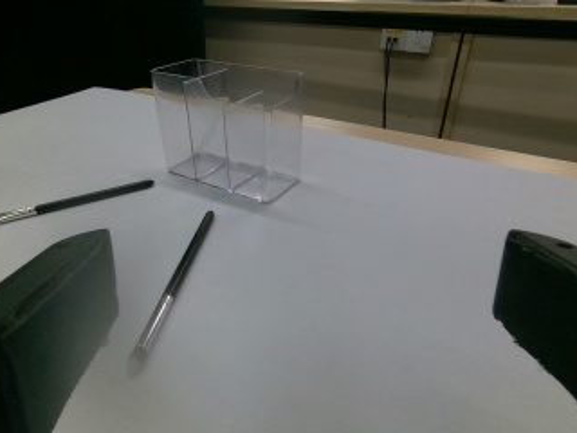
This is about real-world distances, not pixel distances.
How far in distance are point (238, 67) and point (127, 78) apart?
0.992m

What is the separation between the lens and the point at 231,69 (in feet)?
1.184

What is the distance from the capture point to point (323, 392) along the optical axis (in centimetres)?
19.1

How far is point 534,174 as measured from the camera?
39.2 cm

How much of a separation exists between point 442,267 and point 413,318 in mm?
56

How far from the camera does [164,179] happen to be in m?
0.380

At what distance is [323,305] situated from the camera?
24.0 centimetres

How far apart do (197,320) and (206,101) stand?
181mm

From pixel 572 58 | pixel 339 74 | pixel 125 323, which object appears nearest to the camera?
pixel 125 323

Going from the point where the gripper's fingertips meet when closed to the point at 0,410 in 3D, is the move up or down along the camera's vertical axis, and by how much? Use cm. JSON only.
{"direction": "down", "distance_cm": 2.2}

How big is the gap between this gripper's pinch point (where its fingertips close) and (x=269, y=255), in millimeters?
171

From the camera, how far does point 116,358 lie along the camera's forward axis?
0.671ft

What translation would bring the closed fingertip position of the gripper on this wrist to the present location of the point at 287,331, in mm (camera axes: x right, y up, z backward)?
(-4, -59, -110)

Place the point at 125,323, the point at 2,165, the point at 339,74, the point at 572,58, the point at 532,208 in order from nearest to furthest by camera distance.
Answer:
the point at 125,323, the point at 532,208, the point at 2,165, the point at 572,58, the point at 339,74

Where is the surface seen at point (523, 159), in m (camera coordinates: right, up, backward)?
(0.279, 0.067, -0.475)

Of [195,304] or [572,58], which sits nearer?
[195,304]

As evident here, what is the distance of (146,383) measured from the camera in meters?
0.193

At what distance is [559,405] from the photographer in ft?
0.613

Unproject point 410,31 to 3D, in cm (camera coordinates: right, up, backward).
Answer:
(40.9, 62.4, -133.5)

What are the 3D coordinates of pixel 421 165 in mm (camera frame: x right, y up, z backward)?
(135, 53, -407)

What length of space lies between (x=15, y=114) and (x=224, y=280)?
50.6 cm

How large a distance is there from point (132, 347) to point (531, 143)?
1504mm

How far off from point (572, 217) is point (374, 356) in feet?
0.752

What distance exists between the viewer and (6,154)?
432 millimetres

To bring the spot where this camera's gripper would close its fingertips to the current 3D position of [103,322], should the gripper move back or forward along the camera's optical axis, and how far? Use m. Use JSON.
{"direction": "back", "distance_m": 0.032}

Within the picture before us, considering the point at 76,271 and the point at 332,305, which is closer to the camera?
the point at 76,271

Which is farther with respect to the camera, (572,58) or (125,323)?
(572,58)
